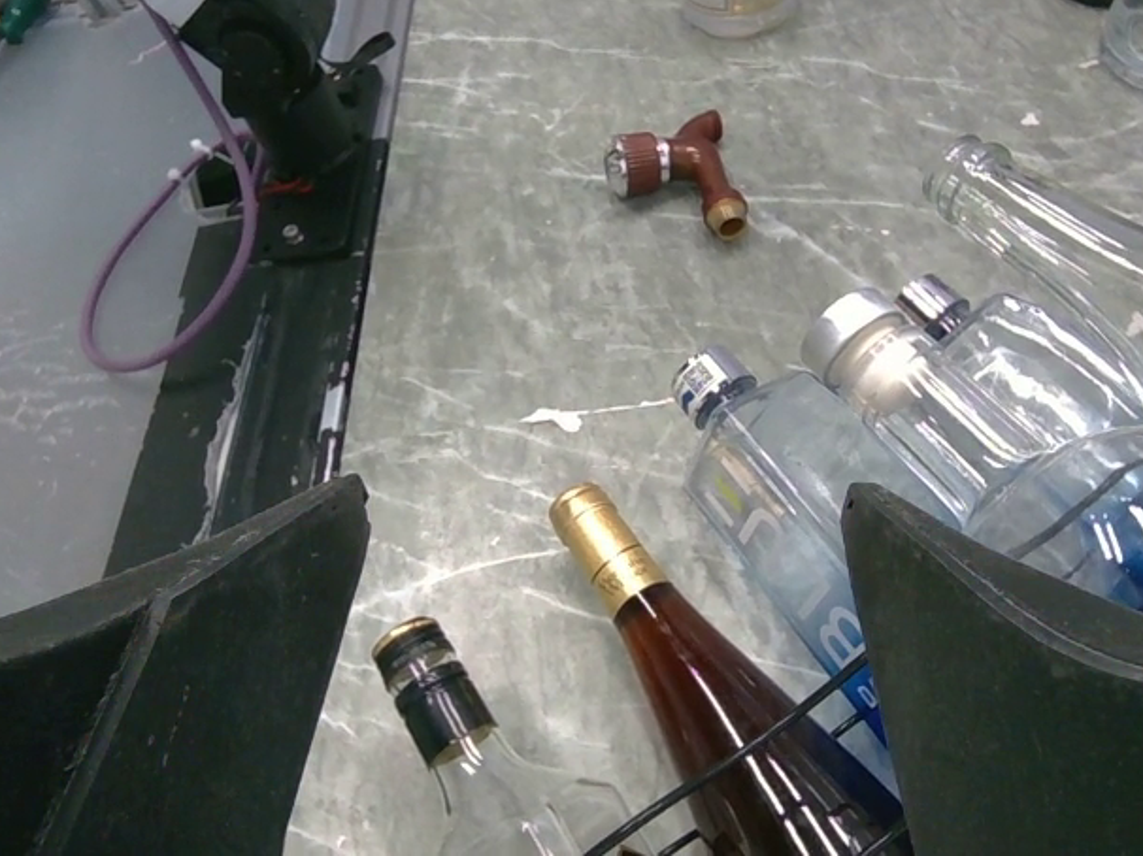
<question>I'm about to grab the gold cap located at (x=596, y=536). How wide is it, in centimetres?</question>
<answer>About 2.7 centimetres across.</answer>
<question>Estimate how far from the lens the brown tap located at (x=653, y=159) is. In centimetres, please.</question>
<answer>50.5 centimetres, roughly.</answer>
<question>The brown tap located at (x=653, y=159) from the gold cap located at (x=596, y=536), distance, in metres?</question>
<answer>About 0.258 metres.</answer>
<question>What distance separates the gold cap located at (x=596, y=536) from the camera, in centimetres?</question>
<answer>Somewhere near 35.3 centimetres.</answer>
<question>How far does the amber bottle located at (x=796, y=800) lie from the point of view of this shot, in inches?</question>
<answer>Its depth is about 10.9 inches.</answer>
